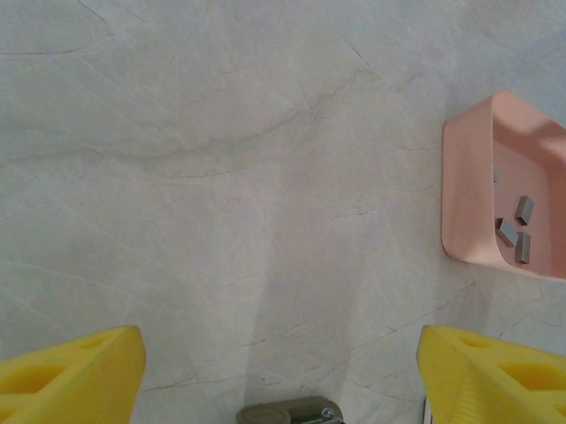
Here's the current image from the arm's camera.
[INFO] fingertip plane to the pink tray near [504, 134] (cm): 24
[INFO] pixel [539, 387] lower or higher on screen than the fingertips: lower
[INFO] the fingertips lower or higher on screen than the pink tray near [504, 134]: lower
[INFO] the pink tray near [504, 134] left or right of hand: right
